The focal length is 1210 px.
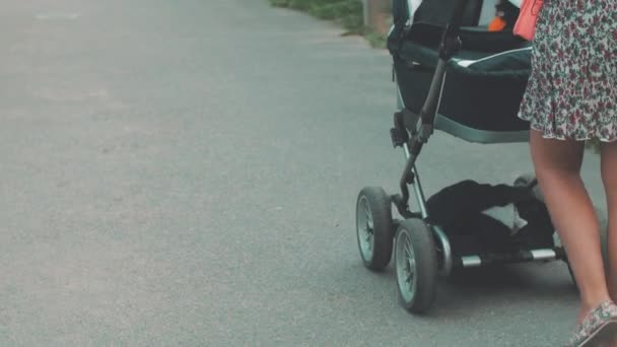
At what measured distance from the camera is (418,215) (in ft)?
17.3

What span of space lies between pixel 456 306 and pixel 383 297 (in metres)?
0.34

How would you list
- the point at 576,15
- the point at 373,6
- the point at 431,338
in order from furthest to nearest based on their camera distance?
the point at 373,6, the point at 431,338, the point at 576,15

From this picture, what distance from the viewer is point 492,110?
4652 mm

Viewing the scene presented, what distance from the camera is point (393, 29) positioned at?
5.18 metres

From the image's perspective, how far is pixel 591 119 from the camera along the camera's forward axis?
3.96 metres

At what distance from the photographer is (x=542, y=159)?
13.7ft

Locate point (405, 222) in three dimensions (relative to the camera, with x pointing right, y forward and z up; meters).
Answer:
(0.39, 4.84, -0.20)

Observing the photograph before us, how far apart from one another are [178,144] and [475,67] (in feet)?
13.4

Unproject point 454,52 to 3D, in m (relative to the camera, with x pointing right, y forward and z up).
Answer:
(0.56, 4.64, 0.46)

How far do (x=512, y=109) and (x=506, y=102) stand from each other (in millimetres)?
38

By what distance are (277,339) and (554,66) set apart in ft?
5.11

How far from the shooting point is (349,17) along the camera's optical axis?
14148 mm

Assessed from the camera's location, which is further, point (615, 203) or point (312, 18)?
point (312, 18)

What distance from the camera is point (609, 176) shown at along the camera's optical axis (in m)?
4.05

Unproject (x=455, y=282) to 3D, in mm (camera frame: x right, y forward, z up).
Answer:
(633, 5227, -471)

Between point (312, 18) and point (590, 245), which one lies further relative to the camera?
point (312, 18)

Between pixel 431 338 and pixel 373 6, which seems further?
pixel 373 6

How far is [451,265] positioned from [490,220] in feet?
1.42

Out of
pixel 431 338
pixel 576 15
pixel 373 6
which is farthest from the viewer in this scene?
pixel 373 6

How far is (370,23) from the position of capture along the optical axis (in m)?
13.6

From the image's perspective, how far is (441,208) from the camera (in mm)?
5199

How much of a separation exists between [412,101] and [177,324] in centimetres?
137
